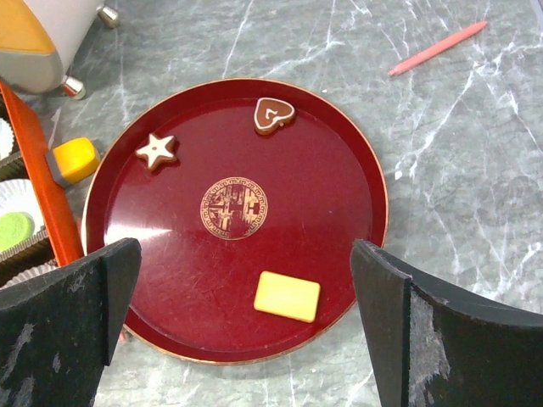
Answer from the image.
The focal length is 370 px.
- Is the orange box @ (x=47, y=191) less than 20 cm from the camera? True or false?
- false
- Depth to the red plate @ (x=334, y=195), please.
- The red plate @ (x=334, y=195) sits about 37.9 cm away.
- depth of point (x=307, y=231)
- It's 36.7 cm away.
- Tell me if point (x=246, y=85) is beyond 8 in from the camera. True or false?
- true
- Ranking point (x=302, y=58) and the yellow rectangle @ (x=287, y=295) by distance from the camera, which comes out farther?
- It's point (x=302, y=58).
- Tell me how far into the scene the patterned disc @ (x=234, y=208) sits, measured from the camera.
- About 38.3 cm.
